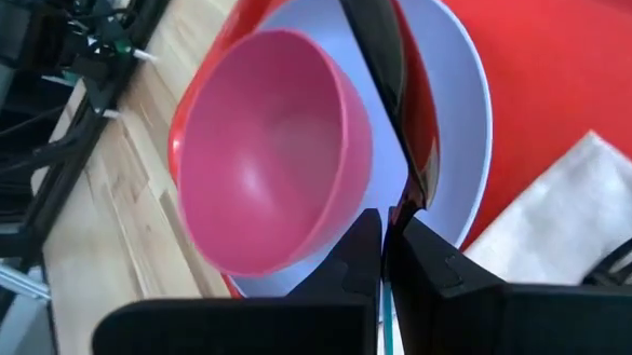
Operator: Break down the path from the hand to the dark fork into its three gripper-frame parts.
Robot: Right 12.1 centimeters, down 5.4 centimeters and forward 4.0 centimeters.
